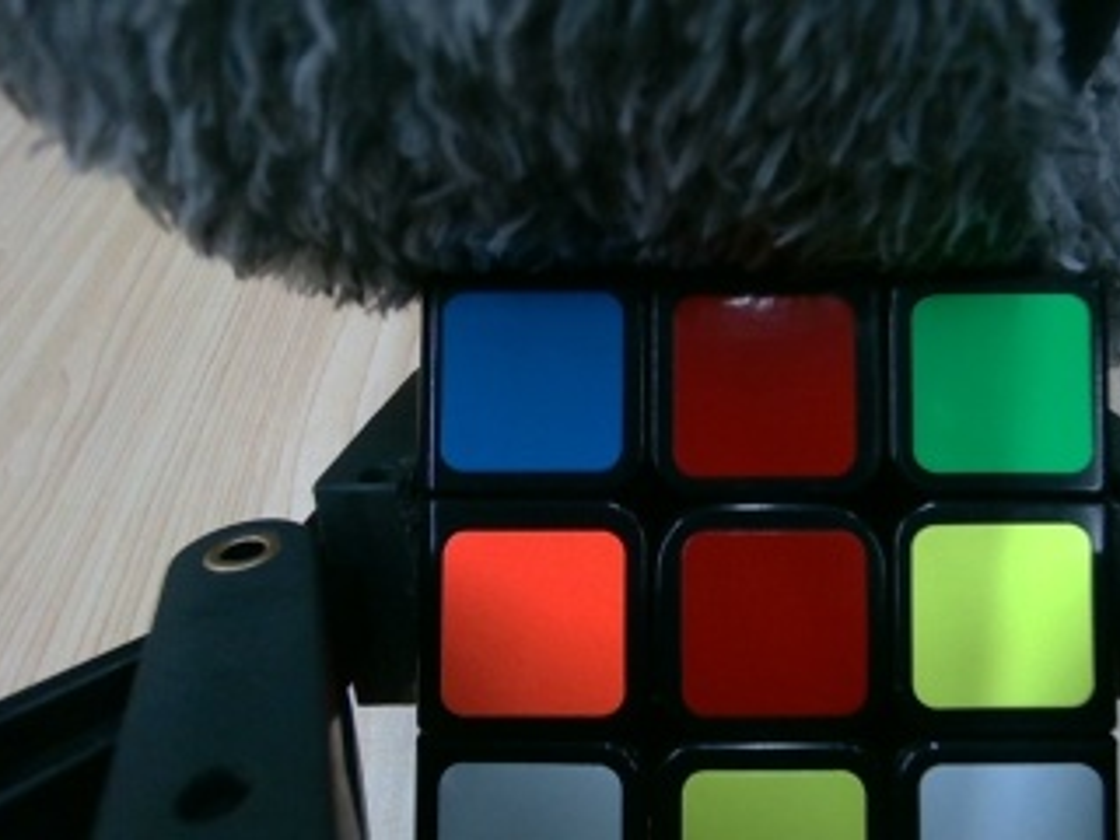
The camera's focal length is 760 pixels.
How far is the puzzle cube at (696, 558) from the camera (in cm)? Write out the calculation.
Physical span ≈ 6.3 cm
Endpoints: (425, 558), (1111, 558)
Span in the image = 1111 - 425 = 686 px
Distance from the camera = focal length * physical span / span in the image = 760 * 6.3 / 686 = 7.0 cm
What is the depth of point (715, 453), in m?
0.07
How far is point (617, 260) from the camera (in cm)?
7.1
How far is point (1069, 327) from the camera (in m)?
0.07
